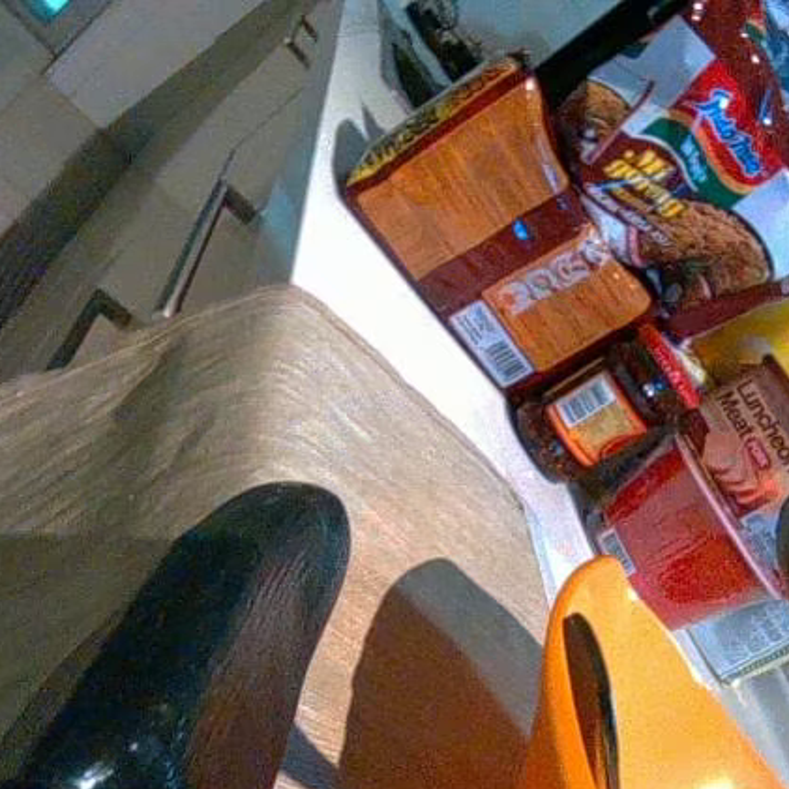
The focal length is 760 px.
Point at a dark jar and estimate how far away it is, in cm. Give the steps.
Position in the image: (598, 416)
Edges: (532, 458), (681, 361)
Size in pixels = √((681 − 532)² + (458 − 361)²) = 178 px
Physical size ≈ 11.0 cm
Depth = focal length × physical size ÷ size in pixels = 760 × 11.0 ÷ 178 = 47.0 cm
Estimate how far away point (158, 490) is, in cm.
22.0
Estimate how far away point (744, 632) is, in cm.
58.7
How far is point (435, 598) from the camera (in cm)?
26.2
